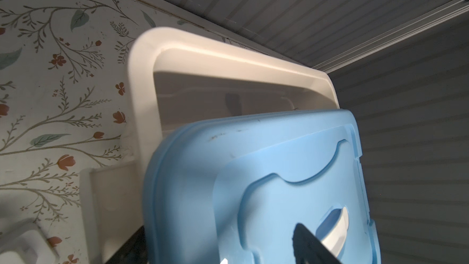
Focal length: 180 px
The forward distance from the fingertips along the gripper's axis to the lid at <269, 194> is 3 centimeters.
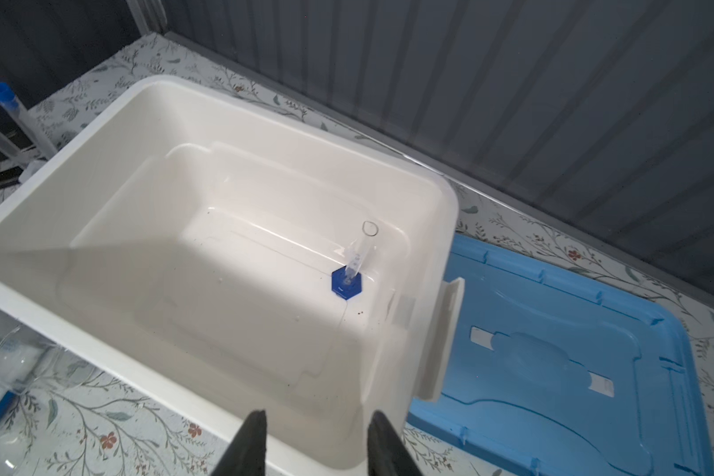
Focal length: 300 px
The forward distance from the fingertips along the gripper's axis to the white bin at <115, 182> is 24 centimeters.
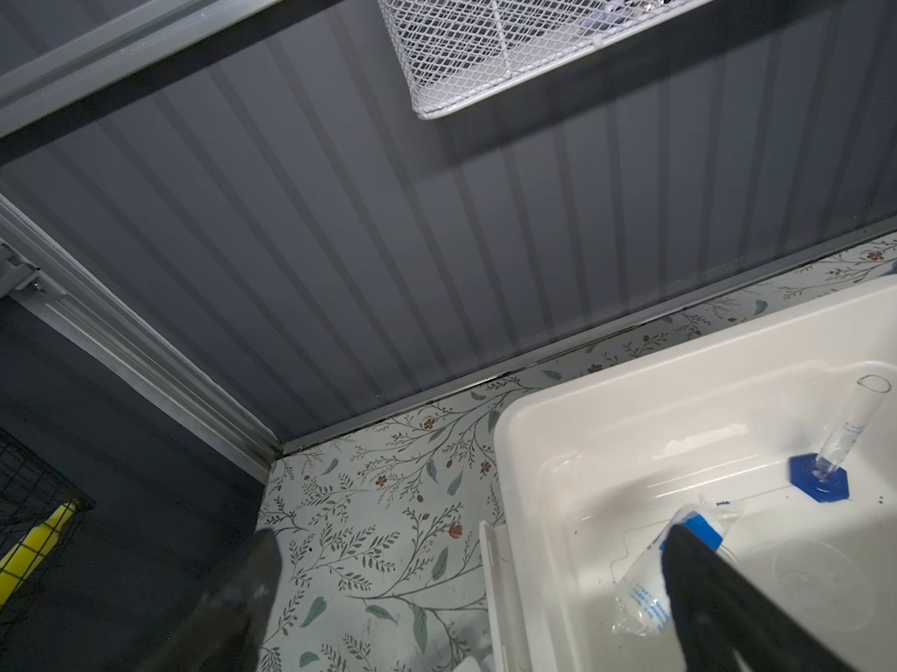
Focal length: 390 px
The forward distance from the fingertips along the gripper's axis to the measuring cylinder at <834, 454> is 17 centimeters.
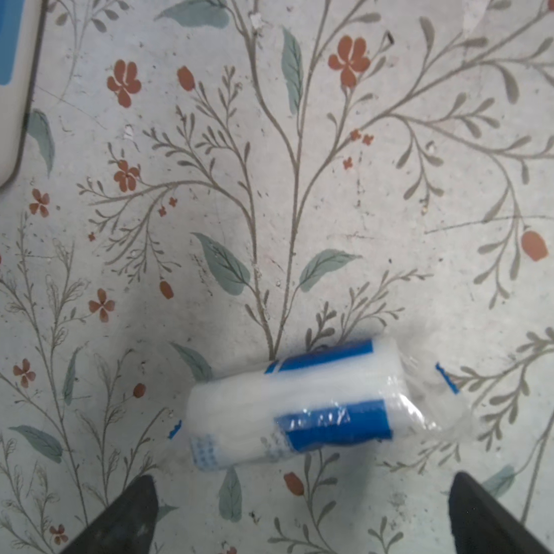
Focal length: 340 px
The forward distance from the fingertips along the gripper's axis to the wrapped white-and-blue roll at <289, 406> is 3 centimeters.
